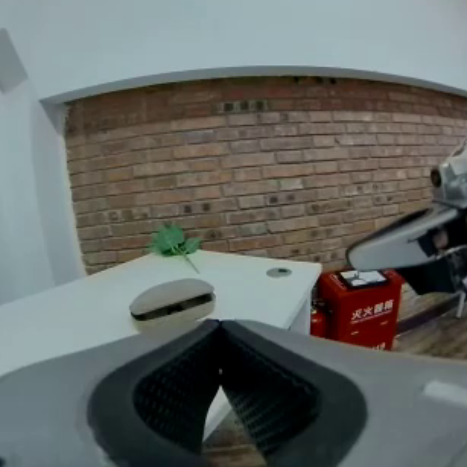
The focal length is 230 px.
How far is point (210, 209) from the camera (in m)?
0.961
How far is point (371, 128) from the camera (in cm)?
97.5
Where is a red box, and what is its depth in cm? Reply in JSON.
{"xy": [356, 306], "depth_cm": 83.7}
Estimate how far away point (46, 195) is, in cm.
76.8
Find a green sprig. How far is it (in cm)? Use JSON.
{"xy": [175, 239], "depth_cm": 81.1}
